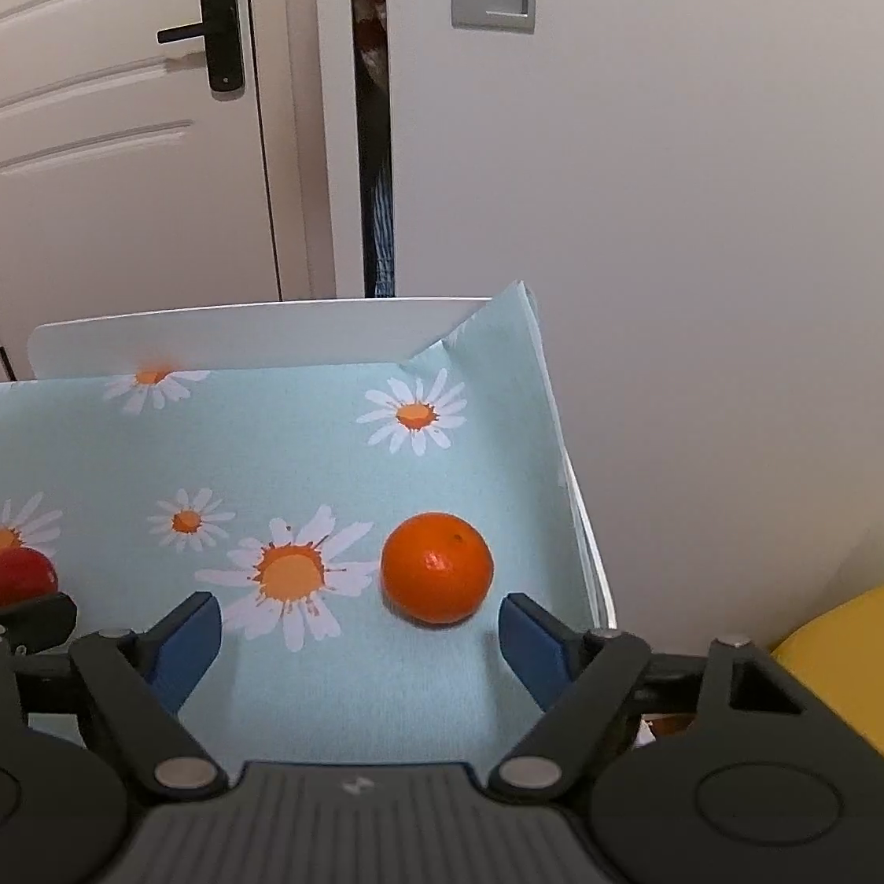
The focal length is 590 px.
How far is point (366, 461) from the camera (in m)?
0.251
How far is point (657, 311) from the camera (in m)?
0.354
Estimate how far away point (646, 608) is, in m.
0.598
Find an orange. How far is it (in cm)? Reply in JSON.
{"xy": [436, 569], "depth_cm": 17.6}
